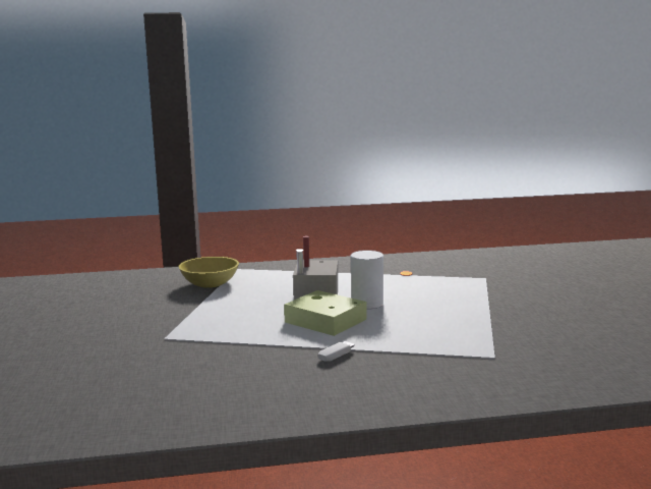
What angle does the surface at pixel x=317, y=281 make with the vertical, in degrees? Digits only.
0
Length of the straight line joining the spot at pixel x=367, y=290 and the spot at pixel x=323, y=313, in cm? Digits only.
10
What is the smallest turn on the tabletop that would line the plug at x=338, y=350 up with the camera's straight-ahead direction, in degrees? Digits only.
42
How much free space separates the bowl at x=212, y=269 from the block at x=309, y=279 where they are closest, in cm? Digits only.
10
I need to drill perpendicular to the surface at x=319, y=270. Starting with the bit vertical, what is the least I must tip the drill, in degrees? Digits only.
1
